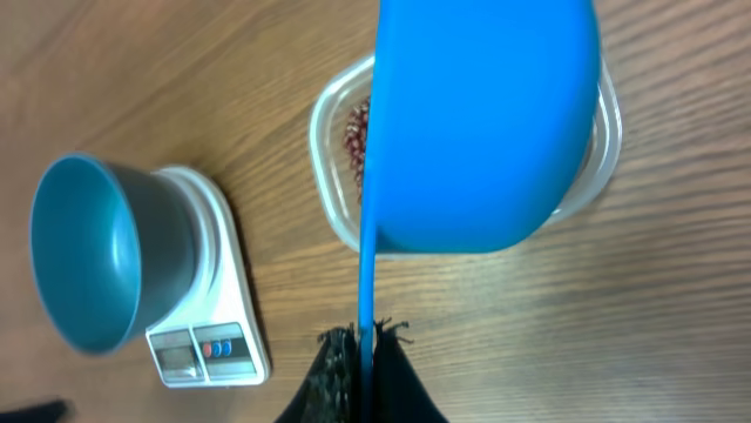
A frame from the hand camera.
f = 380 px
Estimate the left/right move needed to align the gripper with the bright blue plastic scoop at pixel column 481, row 118.
1: right 2.3 cm
2: left 2.3 cm
Answer:
1
How far ahead along the tool axis is the bright blue plastic scoop at pixel column 481, row 118 from the TCP? (in centimetres)
Answer:
0.7 cm
